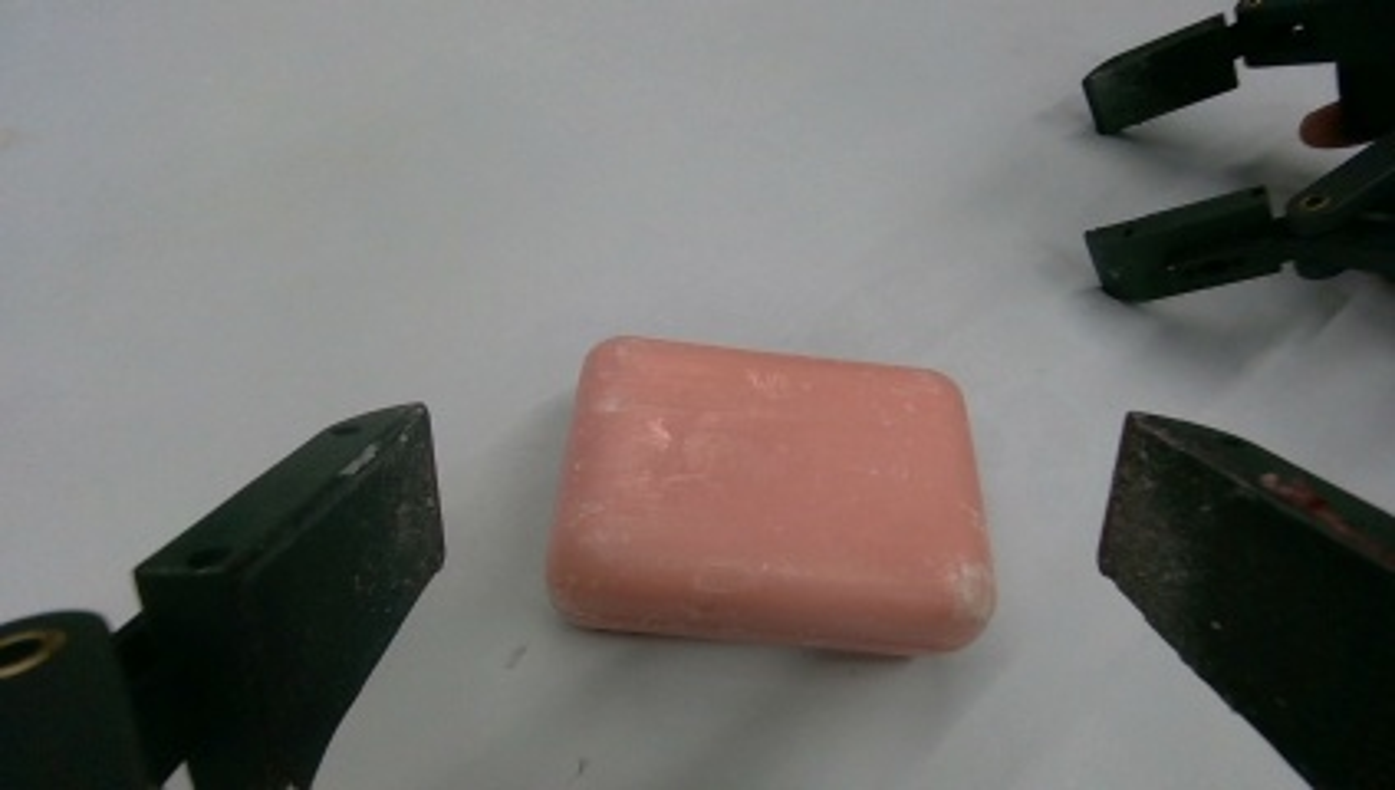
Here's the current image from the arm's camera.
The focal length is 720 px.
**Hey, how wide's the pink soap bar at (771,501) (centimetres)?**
5.2 cm

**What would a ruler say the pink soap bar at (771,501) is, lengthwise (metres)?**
0.072 m

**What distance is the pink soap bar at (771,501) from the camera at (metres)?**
0.121 m

